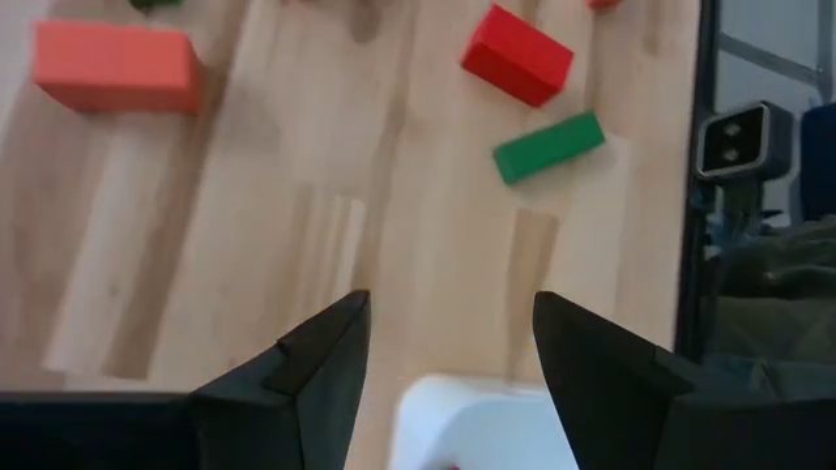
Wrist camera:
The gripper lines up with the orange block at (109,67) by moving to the left.
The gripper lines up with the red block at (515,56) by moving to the right.
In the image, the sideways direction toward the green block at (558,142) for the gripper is right.
